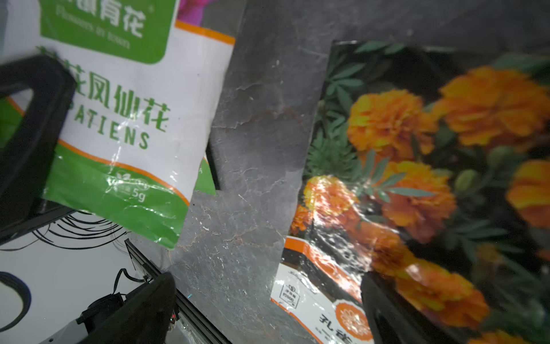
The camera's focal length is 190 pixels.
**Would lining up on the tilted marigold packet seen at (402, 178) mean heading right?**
Yes

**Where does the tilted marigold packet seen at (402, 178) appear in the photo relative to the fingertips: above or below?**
Above

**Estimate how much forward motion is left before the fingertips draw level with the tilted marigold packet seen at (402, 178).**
8 millimetres

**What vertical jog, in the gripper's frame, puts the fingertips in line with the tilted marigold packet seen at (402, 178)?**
Up 50 millimetres

